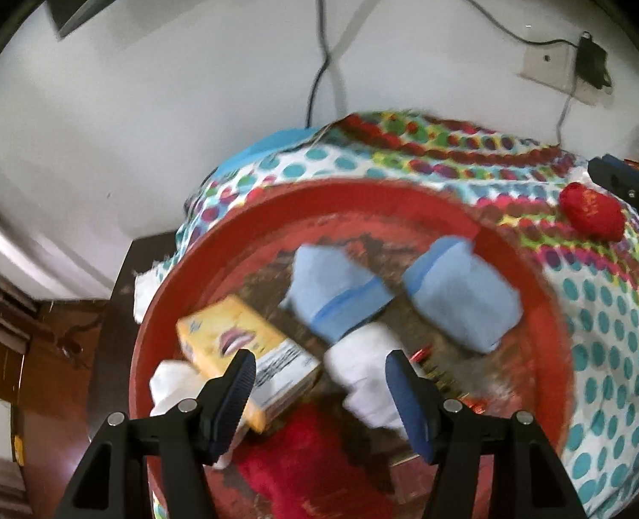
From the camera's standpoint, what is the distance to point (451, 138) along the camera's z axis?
293mm

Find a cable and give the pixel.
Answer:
(327, 61)

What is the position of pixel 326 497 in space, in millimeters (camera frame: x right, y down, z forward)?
(3, 116, 88)

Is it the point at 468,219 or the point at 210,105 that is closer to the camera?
the point at 468,219

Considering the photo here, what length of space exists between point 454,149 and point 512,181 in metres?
0.09

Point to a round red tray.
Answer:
[554, 330]

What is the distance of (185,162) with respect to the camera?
37.4 centimetres

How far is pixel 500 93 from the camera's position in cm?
23.6

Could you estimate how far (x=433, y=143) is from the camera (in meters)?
0.29

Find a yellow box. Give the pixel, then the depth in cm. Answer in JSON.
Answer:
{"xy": [265, 337], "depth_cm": 16.3}

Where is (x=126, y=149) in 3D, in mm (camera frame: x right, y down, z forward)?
(-333, -201, 335)

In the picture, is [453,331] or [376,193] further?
[376,193]

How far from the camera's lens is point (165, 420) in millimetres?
58

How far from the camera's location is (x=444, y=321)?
15.3cm

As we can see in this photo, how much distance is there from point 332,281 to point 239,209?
0.12m

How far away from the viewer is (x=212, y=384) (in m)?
0.08

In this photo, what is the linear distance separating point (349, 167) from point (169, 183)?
0.34 m

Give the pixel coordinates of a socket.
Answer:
(546,61)

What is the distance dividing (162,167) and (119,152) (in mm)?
98

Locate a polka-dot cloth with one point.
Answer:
(602, 313)

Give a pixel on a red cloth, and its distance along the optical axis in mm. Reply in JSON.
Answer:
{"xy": [311, 470], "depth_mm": 102}

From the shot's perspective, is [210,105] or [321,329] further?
[210,105]

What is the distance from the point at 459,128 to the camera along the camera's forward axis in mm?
291
